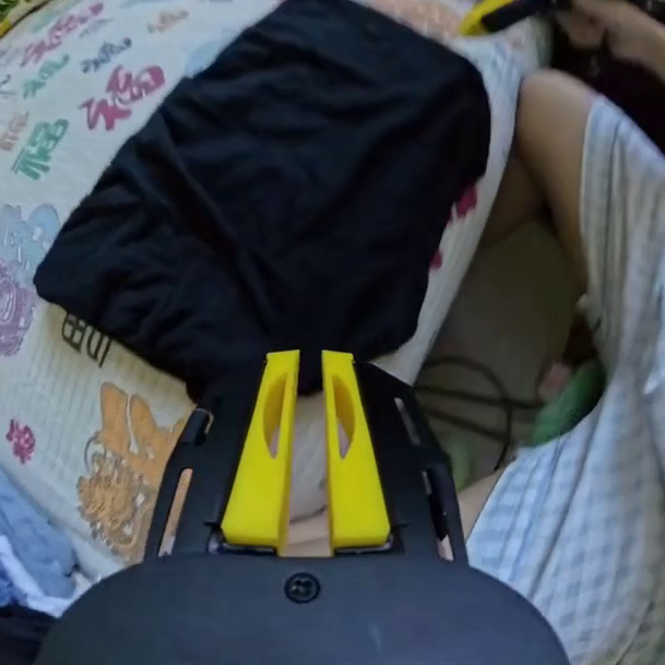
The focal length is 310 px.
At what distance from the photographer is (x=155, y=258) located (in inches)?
9.05

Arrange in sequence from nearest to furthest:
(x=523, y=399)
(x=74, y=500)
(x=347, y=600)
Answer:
(x=347, y=600) → (x=74, y=500) → (x=523, y=399)

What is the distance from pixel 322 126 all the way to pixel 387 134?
6.4cm

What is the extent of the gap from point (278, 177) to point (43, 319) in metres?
0.290

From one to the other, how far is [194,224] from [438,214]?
225mm

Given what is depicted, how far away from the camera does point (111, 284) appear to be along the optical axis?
21.9cm

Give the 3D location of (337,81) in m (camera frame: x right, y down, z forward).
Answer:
(0.010, -0.265, 0.262)

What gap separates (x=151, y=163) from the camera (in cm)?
23.4

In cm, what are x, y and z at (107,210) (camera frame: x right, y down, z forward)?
(-20.6, -11.7, 22.4)

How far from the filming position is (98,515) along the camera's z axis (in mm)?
222

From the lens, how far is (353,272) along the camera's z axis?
0.260 metres

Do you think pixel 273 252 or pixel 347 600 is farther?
pixel 273 252

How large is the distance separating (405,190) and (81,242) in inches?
12.07

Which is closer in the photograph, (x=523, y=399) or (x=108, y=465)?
(x=108, y=465)

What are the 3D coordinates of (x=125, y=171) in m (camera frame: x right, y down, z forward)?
(-0.194, -0.157, 0.228)

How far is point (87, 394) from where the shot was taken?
9.28 inches

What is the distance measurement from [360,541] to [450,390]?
81.4 cm

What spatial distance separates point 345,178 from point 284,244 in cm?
8.5

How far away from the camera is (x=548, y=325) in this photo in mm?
816

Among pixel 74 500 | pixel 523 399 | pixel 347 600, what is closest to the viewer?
pixel 347 600

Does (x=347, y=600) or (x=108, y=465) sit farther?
(x=108, y=465)

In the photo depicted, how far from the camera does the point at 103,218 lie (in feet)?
0.731

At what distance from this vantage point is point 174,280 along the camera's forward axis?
0.232 m
